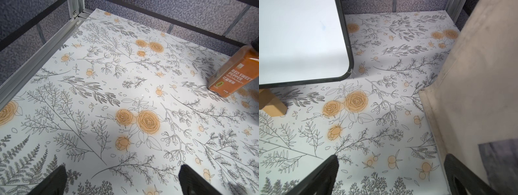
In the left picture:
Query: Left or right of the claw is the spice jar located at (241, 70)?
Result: right
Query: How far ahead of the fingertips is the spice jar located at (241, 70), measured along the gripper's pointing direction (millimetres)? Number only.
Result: 142
